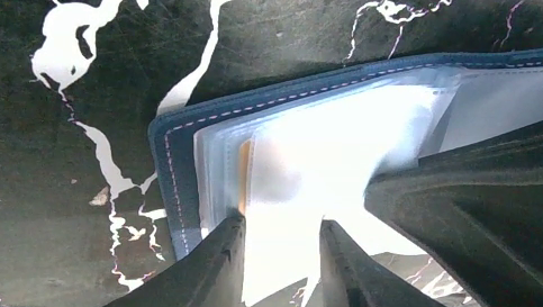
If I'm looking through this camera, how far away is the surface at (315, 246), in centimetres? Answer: I'd estimate 18.6 cm.
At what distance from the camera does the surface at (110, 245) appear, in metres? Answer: About 0.151 m from the camera.
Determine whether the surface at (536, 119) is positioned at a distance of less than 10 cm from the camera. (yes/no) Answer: No.
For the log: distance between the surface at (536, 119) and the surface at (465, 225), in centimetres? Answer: About 4.8 cm.
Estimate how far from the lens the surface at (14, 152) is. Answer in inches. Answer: About 4.4 in.
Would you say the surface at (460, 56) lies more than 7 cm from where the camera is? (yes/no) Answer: Yes.
